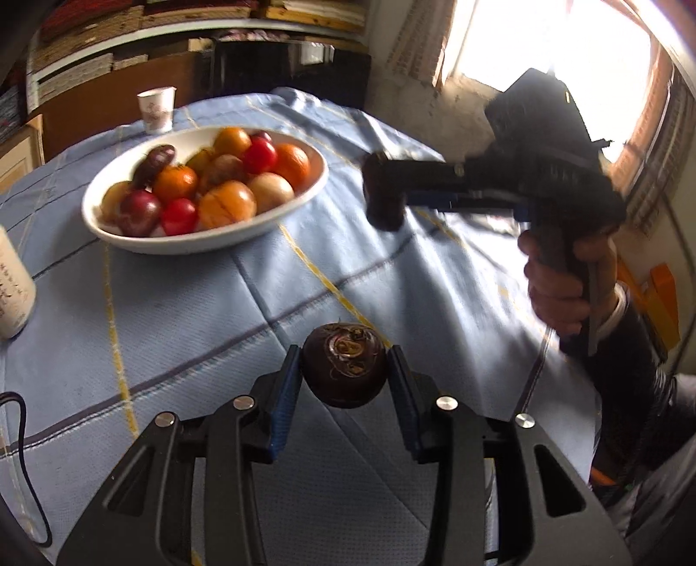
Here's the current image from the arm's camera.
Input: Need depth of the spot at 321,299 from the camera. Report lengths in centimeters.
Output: Approx. 18.6 centimeters.
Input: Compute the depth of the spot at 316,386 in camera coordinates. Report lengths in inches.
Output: Approx. 4.2 inches.
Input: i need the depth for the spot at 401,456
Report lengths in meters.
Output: Approx. 0.119 meters.
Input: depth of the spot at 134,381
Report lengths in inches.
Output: Approx. 4.6 inches.
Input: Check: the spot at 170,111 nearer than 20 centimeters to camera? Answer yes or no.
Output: No.
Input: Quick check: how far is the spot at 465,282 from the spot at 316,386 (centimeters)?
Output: Approx. 17.6 centimeters.
